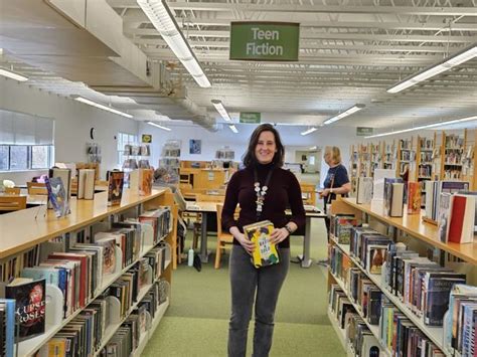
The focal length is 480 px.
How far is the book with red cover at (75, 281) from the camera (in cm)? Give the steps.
Opposite edges: (57, 252), (82, 306)
Actual size ≈ 30.8 cm
Size in the image = √((82 − 57)² + (306 − 252)²) = 60 px
Distance from the camera = focal length × actual size / size in the image = 480 × 30.8 / 60 = 246.4 cm
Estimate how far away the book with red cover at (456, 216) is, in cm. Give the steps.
Opposite edges: (460, 195), (453, 243)
Actual size ≈ 23.8 cm
Size in the image = √((460 − 453)² + (243 − 195)²) = 49 px
Distance from the camera = focal length × actual size / size in the image = 480 × 23.8 / 49 = 233.1 cm
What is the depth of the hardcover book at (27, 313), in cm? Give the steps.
Opposite edges: (25, 281), (25, 339)
Actual size ≈ 23.3 cm
Size in the image = 339 − 281 = 58 px
Distance from the camera = focal length × actual size / size in the image = 480 × 23.3 / 58 = 192.8 cm
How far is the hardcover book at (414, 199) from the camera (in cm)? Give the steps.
Opposite edges: (414, 181), (413, 213)
Actual size ≈ 24.8 cm
Size in the image = √((414 − 413)² + (213 − 181)²) = 32 px
Distance from the camera = focal length × actual size / size in the image = 480 × 24.8 / 32 = 372.0 cm
